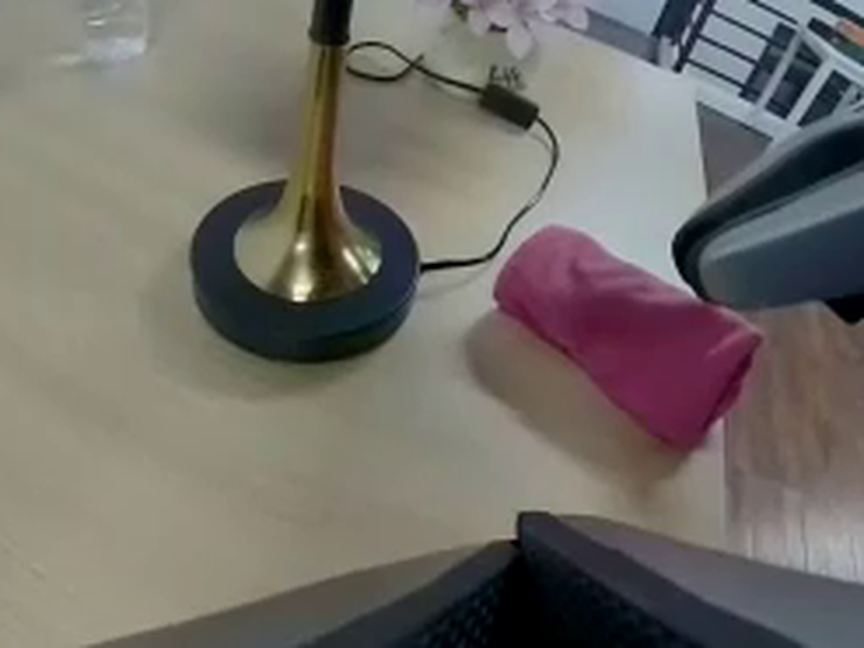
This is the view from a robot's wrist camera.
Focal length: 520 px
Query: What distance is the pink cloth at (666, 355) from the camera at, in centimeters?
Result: 28.3 centimeters
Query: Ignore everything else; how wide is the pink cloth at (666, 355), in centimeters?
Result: 7.0 centimeters
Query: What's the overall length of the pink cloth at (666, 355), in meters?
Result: 0.154 meters
